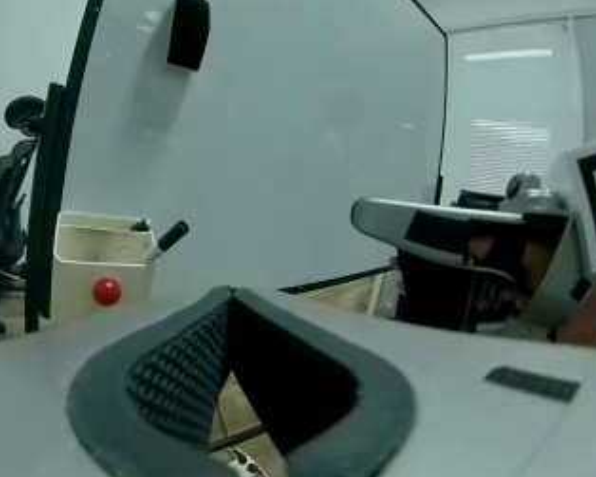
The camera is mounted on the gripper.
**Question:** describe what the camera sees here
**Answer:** A dark gripper is in front of a large whiteboard, with a cream holder containing markers on the left and another handheld-looking device with a hand near it on the right.

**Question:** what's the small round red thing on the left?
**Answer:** It looks like a round magnet or button on the front of the cream holder.

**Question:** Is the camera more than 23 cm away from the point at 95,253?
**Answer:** Yep.

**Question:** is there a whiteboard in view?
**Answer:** Yes, a big whiteboard fills much of the background.

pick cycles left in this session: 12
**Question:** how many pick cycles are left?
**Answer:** 12 pick cycles

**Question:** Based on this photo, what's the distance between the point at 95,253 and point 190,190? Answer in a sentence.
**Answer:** The actual distance between the point at 95,253 and point 190,190 is close to 17.0 cm.

